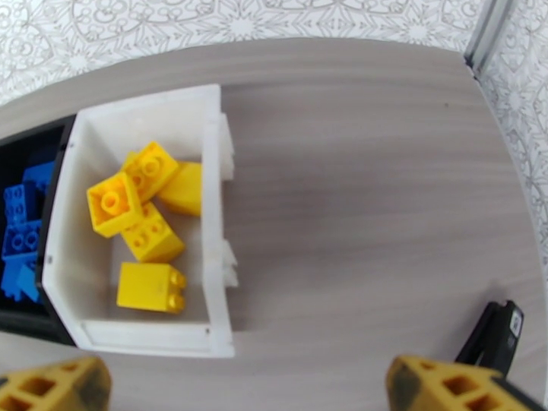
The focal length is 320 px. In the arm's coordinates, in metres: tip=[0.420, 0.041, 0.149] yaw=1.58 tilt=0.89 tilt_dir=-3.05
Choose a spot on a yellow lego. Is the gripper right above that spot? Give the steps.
Yellow lego: pixel (150, 286)
Going straight down, the gripper lands at: (277, 363)
Error right in the image ≈ -0.085 m
Error up in the image ≈ 0.052 m
Image right, in the arm's axes = (cos(yaw), sin(yaw)) = (cos(1.58), sin(1.58)) = (-0.009, 1.000)
Image up, in the arm's axes = (-sin(yaw), cos(yaw)) = (-1.000, -0.009)
Move = error right · image right + error up · image up = -0.085 · (-0.009, 1.000) + 0.052 · (-1.000, -0.009) = (-0.051, -0.085) m
New position = tip + move = (0.420, 0.041) + (-0.051, -0.085) = (0.369, -0.044) m
Length of the move = √((-0.051)² + (-0.085)²) = 0.099 m
Lined up (within 0.02 m)? 0.099 ≥ 0.02, so no
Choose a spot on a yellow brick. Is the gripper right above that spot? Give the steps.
Yellow brick: pixel (152, 240)
Going straight down, the gripper lands at: (277, 363)
Error right in the image ≈ -0.081 m
Error up in the image ≈ 0.083 m
Image right, in the arm's axes = (cos(yaw), sin(yaw)) = (cos(1.58), sin(1.58)) = (-0.009, 1.000)
Image up, in the arm's axes = (-sin(yaw), cos(yaw)) = (-1.000, -0.009)
Move = error right · image right + error up · image up = -0.081 · (-0.009, 1.000) + 0.083 · (-1.000, -0.009) = (-0.082, -0.082) m
New position = tip + move = (0.420, 0.041) + (-0.082, -0.082) = (0.338, -0.041) m
Length of the move = √((-0.082)² + (-0.082)²) = 0.116 m
Lined up (within 0.02 m)? 0.116 ≥ 0.02, so no
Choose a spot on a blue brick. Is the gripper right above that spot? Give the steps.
Blue brick: pixel (19, 197)
Going straight down, the gripper lands at: (277, 363)
Error right in the image ≈ -0.233 m
Error up in the image ≈ 0.126 m
Image right, in the arm's axes = (cos(yaw), sin(yaw)) = (cos(1.58), sin(1.58)) = (-0.009, 1.000)
Image up, in the arm's axes = (-sin(yaw), cos(yaw)) = (-1.000, -0.009)
Move = error right · image right + error up · image up = -0.233 · (-0.009, 1.000) + 0.126 · (-1.000, -0.009) = (-0.124, -0.234) m
New position = tip + move = (0.420, 0.041) + (-0.124, -0.234) = (0.296, -0.193) m
Length of the move = √((-0.124)² + (-0.234)²) = 0.265 m
Lined up (within 0.02 m)? 0.265 ≥ 0.02, so no
